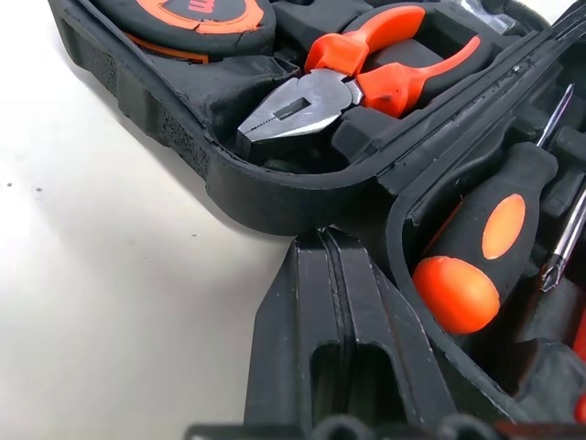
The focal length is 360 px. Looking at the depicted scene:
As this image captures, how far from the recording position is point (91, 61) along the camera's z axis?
0.106m

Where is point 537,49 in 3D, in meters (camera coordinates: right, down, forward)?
(0.104, -0.073, 0.150)

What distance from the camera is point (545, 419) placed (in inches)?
2.72

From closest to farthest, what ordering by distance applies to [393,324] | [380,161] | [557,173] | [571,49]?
[393,324] → [380,161] → [557,173] → [571,49]

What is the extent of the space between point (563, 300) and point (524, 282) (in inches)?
0.41

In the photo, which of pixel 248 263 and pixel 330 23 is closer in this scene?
pixel 248 263

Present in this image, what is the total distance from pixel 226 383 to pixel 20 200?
0.234 ft

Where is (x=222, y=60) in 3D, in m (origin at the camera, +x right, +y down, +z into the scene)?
(-0.022, -0.050, 0.111)

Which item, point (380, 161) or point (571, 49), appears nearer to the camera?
point (380, 161)

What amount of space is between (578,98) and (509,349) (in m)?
0.138

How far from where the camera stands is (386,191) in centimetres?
8.8

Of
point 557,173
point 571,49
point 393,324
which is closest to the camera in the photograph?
point 393,324

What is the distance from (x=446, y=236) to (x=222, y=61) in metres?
0.083

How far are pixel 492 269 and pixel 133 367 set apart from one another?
0.280ft

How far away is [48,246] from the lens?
0.088 m

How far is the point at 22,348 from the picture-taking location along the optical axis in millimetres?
75

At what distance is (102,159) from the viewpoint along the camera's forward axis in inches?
4.17

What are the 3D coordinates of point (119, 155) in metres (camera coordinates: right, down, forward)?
(-0.052, -0.020, 0.108)

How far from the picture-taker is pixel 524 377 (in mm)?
75

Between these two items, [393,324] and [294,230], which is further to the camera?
[294,230]

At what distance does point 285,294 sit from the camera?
0.228ft

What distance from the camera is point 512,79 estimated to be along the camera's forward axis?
0.133 m

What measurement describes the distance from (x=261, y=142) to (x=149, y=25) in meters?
0.053
